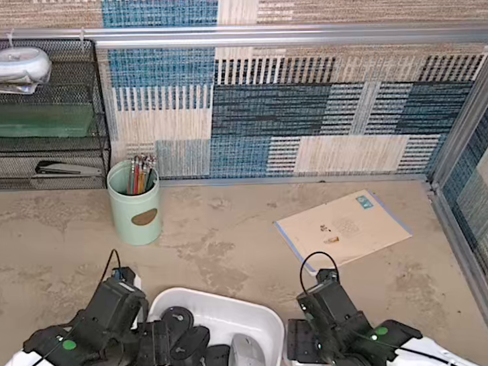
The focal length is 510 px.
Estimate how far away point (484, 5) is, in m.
0.941
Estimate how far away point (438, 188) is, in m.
1.264
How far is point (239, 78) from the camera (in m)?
1.059
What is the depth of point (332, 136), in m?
1.189
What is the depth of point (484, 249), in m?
1.099
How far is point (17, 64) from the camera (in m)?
0.889
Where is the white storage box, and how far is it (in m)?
(224, 316), 0.973 m
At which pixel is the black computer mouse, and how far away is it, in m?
(213, 362), 0.913 m
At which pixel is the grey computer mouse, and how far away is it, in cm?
(247, 361), 88.9 cm
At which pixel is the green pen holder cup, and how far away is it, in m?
(137, 217), 1.040 m
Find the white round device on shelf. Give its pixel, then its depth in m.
(12, 62), 0.892 m
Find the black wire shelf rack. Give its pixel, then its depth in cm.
(17, 114), 109.6 cm
